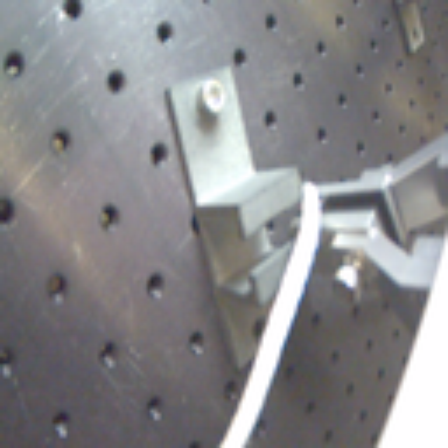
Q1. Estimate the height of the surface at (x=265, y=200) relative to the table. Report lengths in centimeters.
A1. 2.7 cm

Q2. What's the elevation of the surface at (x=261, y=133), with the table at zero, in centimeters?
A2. 0.0 cm

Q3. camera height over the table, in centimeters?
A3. 11.6 cm

